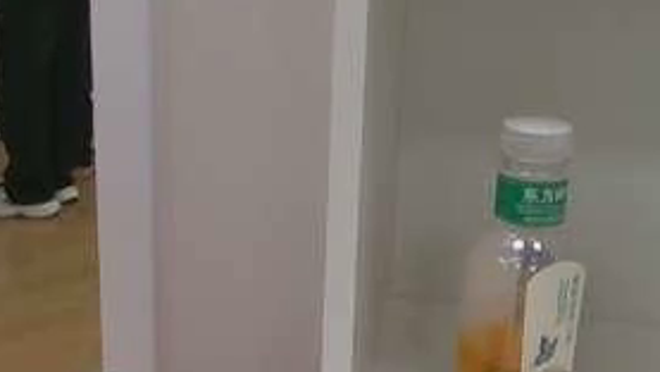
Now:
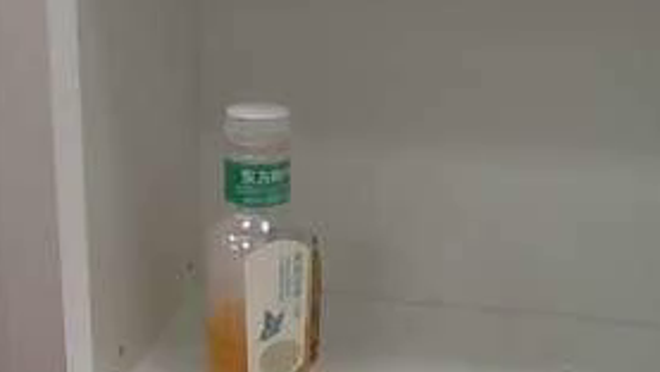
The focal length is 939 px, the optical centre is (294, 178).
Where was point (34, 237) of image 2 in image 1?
[210, 248]
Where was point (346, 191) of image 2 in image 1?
hidden
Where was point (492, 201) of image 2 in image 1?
out of view
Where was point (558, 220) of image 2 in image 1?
out of view
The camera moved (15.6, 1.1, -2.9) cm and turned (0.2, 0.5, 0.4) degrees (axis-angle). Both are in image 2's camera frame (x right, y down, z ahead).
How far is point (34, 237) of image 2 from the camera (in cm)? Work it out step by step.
Same point in image 1: (210, 248)
Lens distortion: small
Corrected for the turn = (210, 248) rotated by (-0.2, -0.5, -0.4) degrees = (202, 252)
Shift in x = 202 − 34 = 168 px
Pixels from centre = 202 − 294 = -92 px
Depth = (focal length × move right − pixels from centre × move ahead) ÷ shift = (939 × 15.6 − (-92) × (-2.9)) ÷ 168 = (14648.4 − 266.8) ÷ 168 = 14381.6 ÷ 168 = 85.6 cm
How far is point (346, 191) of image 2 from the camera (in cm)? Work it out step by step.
Same point in image 1: hidden, so can't triangulate
Estimated depth ≈ 78.1 cm
